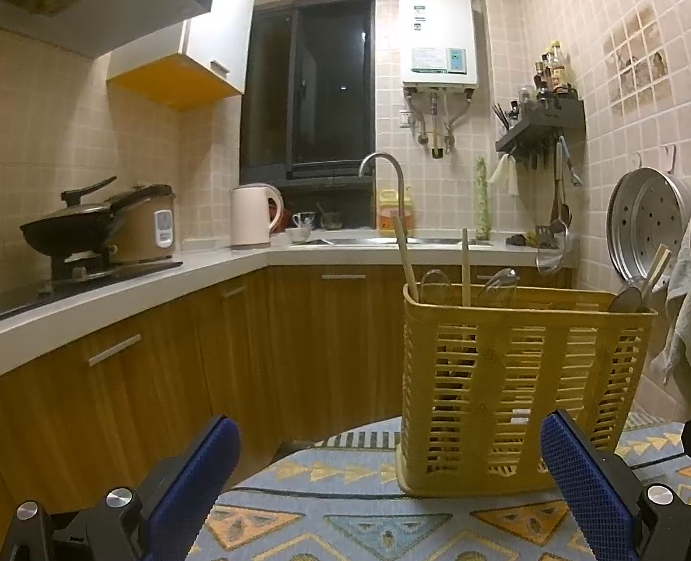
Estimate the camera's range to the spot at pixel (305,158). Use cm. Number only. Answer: 187.6
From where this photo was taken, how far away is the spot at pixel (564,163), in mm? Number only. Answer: 1014
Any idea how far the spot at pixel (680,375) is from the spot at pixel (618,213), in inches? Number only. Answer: 16.4
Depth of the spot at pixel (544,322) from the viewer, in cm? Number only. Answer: 21.3
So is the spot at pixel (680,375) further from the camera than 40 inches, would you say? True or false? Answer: false
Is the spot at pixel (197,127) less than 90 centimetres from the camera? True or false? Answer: false
